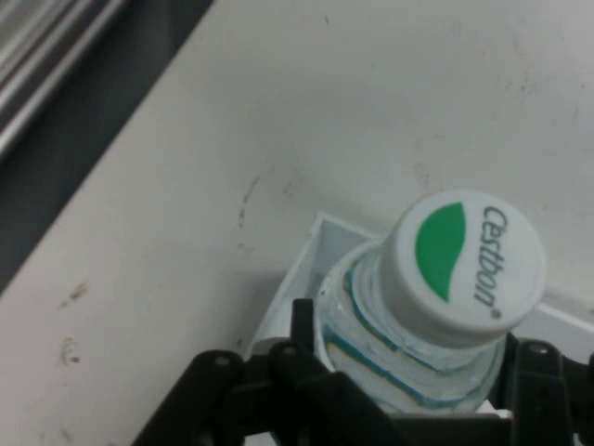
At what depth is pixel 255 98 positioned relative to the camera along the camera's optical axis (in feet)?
1.314

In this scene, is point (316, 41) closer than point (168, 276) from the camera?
No

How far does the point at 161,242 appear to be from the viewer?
353mm

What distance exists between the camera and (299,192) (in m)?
0.368

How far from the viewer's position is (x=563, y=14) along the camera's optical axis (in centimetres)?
43.2

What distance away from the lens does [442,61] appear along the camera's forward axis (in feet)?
1.356

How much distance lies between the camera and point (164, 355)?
1.058 ft

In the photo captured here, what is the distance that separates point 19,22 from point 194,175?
0.602 ft

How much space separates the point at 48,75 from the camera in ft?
1.375

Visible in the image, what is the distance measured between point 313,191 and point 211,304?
0.323ft

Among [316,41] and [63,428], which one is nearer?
[63,428]

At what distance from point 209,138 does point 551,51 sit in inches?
10.18

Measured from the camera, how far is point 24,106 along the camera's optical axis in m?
0.408

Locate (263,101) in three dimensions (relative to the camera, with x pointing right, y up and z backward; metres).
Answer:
(-0.025, 0.086, -0.399)

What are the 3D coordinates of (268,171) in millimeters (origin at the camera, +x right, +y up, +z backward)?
(-19, 34, -375)

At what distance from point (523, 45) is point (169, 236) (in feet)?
0.958

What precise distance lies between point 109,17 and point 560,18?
1.144 ft

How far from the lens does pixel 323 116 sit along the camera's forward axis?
0.394 m

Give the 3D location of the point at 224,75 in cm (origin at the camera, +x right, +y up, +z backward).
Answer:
(-5.3, 10.7, -41.0)

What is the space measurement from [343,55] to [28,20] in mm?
234
